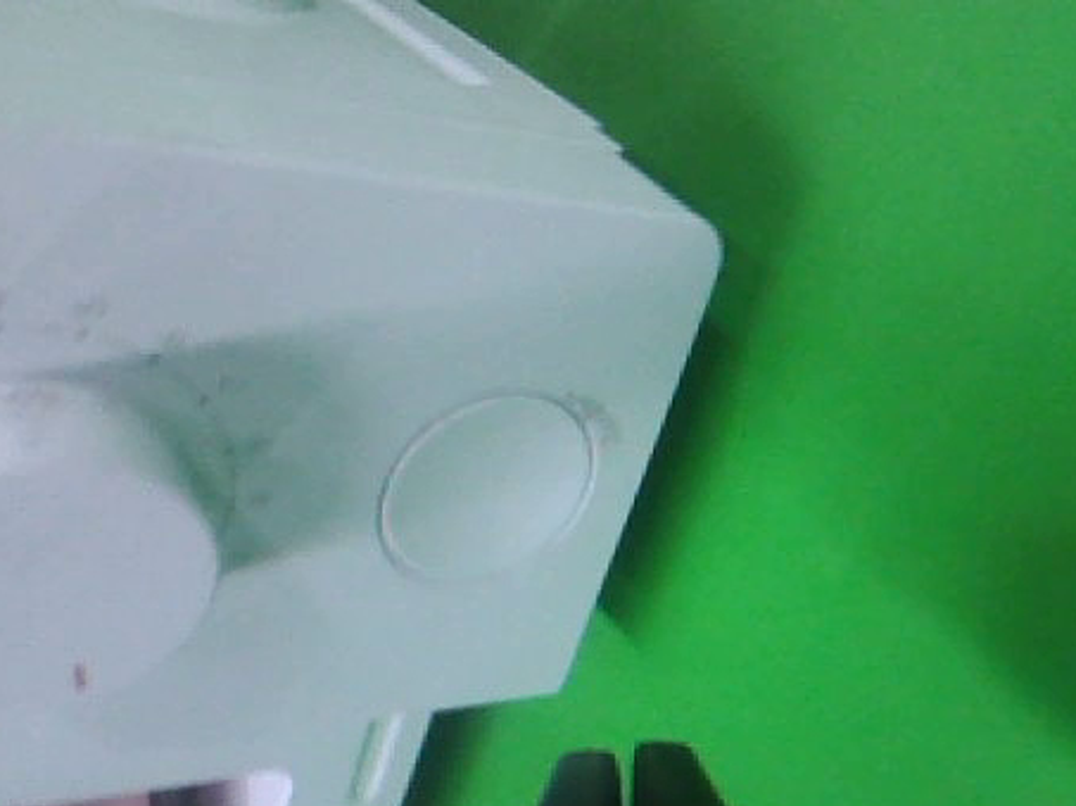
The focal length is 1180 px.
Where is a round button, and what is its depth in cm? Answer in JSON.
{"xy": [490, 483], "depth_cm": 16.9}
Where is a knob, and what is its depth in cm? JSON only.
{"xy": [29, 559], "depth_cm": 12.5}
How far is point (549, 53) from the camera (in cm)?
22.3
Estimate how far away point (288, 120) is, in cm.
14.6
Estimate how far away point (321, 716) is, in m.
0.181
